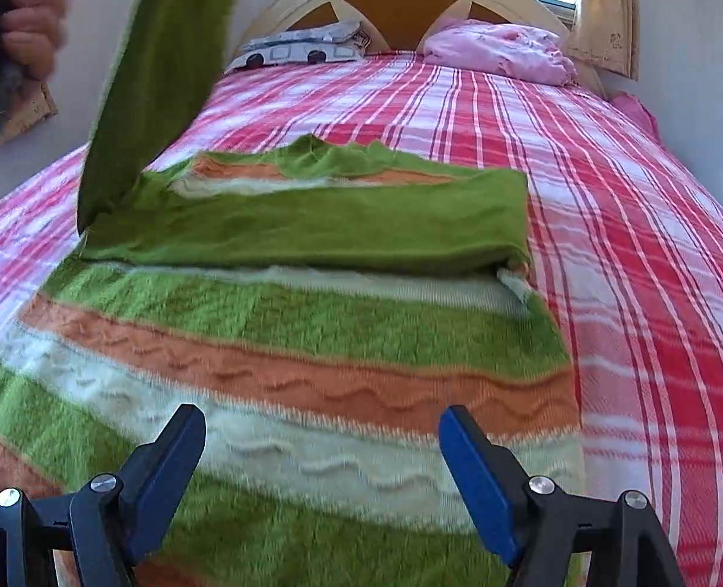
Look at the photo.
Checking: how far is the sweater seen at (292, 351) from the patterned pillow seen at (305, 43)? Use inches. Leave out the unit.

58.6

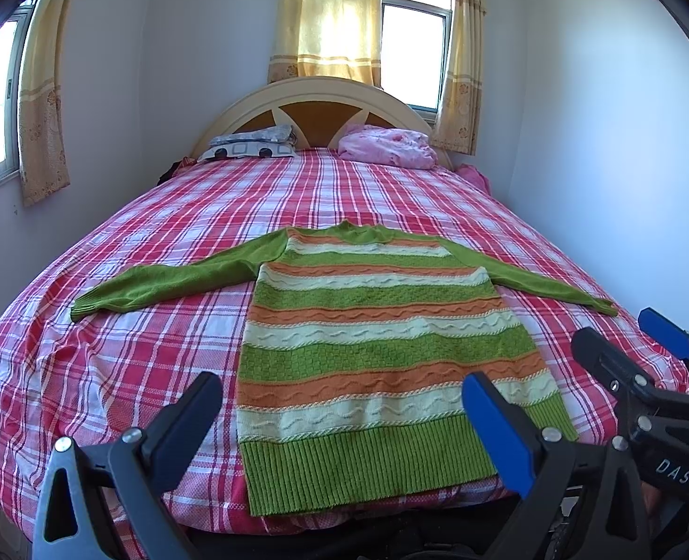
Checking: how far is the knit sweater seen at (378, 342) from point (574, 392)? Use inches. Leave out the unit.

12.0

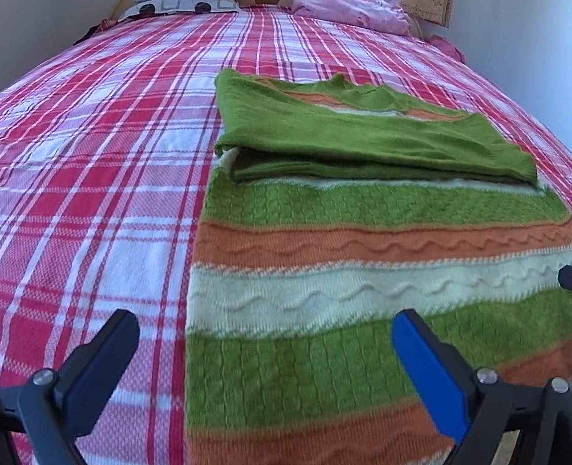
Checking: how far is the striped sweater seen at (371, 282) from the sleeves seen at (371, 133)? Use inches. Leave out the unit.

6.7

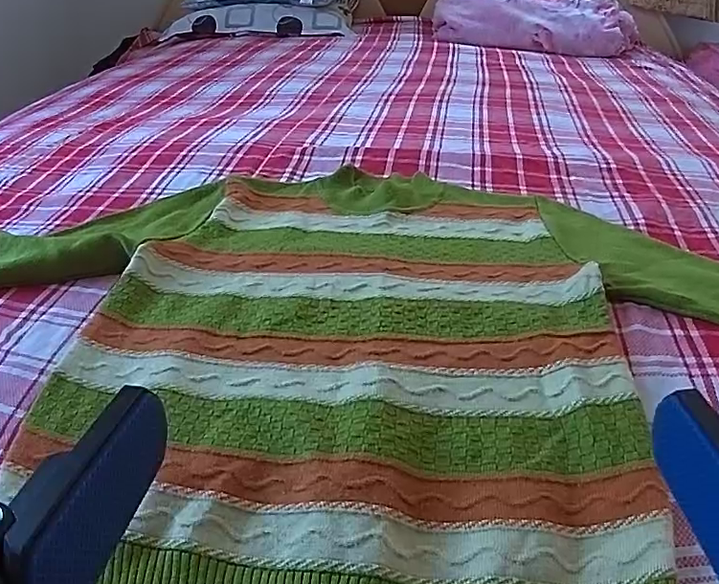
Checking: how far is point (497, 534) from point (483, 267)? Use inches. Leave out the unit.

10.3

